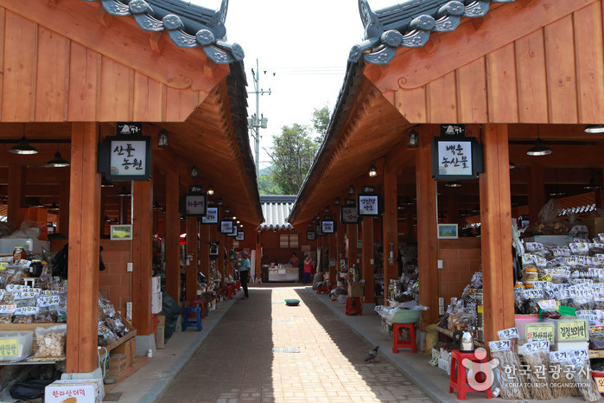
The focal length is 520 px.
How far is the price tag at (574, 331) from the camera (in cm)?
647.7
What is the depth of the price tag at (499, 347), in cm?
635.9
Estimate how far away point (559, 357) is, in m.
6.336
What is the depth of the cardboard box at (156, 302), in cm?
950.0
